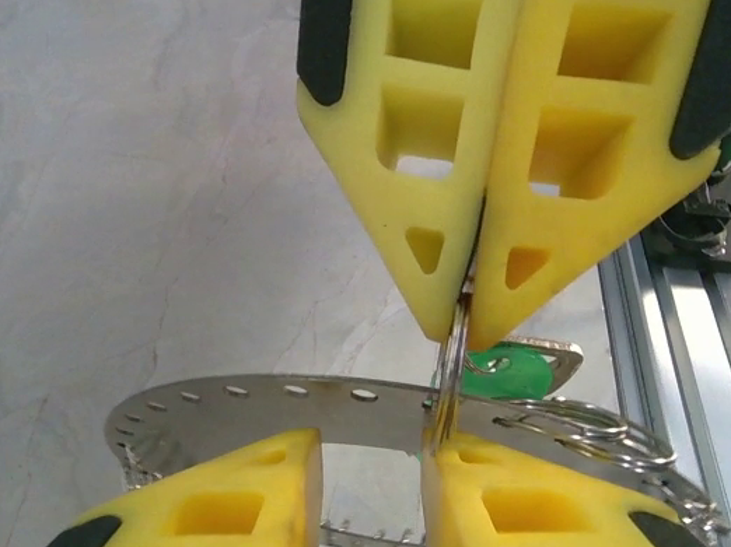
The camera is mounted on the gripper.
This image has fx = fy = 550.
When you look at this photo, can you tell me which of the two, the spot at pixel [616, 230] or the spot at pixel [77, 302], is positioned farther away from the camera that took it?
Options: the spot at pixel [616, 230] | the spot at pixel [77, 302]
Answer: the spot at pixel [77, 302]
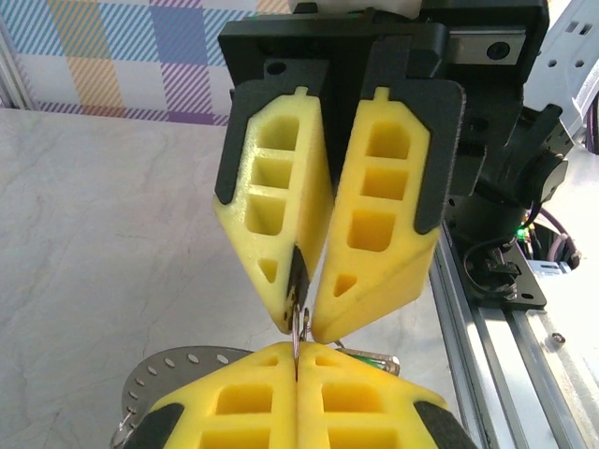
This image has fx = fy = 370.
When you look at this photo, can you tell me which of the two, the spot at pixel [75, 188] or the spot at pixel [335, 79], is positioned farther away from the camera that took it?
Options: the spot at pixel [335, 79] | the spot at pixel [75, 188]
Answer: the spot at pixel [75, 188]
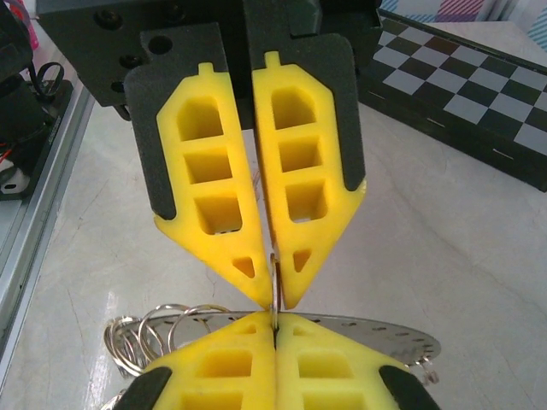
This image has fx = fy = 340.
When you look at this photo, can you tell me which of the two, the spot at pixel [201, 365] or the spot at pixel [353, 243], is positioned farther away from the camera that took it?
Options: the spot at pixel [201, 365] | the spot at pixel [353, 243]
Answer: the spot at pixel [353, 243]
